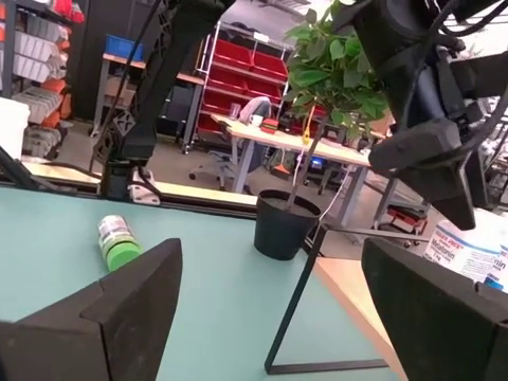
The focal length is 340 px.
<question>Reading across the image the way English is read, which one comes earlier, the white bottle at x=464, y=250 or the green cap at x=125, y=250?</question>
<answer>the green cap</answer>
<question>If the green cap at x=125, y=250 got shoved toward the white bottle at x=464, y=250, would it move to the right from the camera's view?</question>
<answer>yes</answer>
